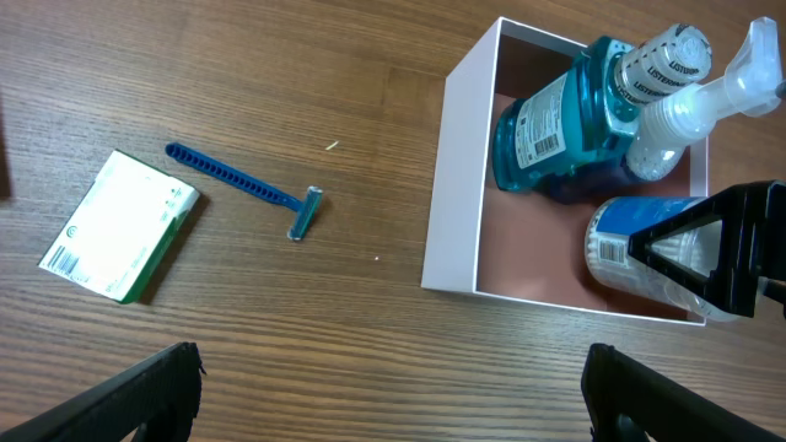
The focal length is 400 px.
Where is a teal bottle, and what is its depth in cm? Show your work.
Pixel: (566, 128)
Edge pixels: (496, 182), (698, 31)
Apparent span = √((698 - 496)² + (182 - 31)²) = 252 px
Actual span ≈ 17.3 cm
Depth = focal length × actual span / apparent span = 400 × 17.3 / 252 = 27.5 cm
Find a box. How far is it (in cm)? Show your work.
Pixel: (107, 249)
Edge pixels: (85, 286), (155, 168)
Apparent span = √((155 - 85)² + (286 - 168)²) = 137 px
Actual span ≈ 8.5 cm
Depth = focal length × actual span / apparent span = 400 × 8.5 / 137 = 24.8 cm
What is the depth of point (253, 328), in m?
0.291
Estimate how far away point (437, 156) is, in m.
0.344
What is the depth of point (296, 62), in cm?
32.6
